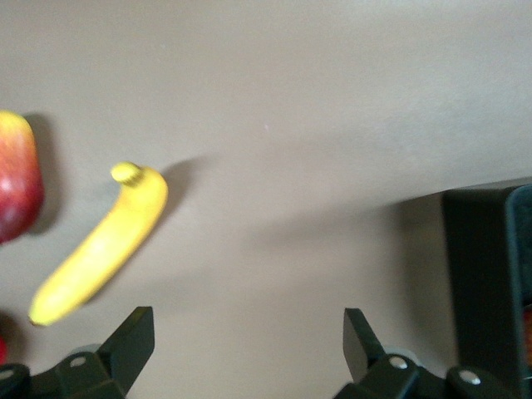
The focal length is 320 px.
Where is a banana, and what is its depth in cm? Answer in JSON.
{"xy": [103, 244], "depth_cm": 29.8}
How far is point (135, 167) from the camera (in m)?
0.241
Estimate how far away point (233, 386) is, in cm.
35.0
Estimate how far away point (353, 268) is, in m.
0.341
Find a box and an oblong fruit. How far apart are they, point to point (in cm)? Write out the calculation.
Box: pixel (490, 274), depth ≈ 27.2 cm
Oblong fruit: pixel (16, 187), depth ≈ 28.1 cm
Difference across the image ≈ 41.8 cm
Depth difference = 28.1 - 27.2 = 0.9 cm
Straight-line distance = sqrt(difference across the image^2 + depth difference^2) = sqrt(41.8^2 + 0.9^2) = 41.8 cm
